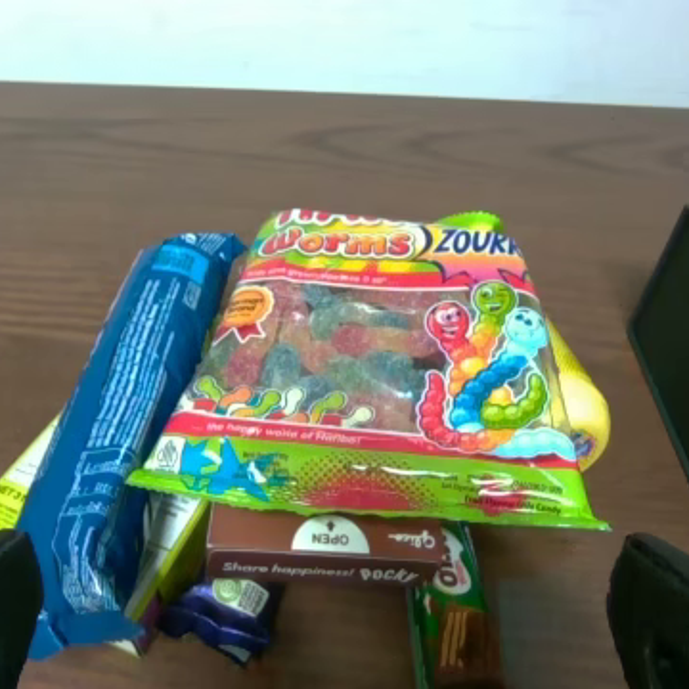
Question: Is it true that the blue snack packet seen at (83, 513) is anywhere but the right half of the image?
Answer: Yes

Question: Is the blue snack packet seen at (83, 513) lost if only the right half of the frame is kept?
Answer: Yes

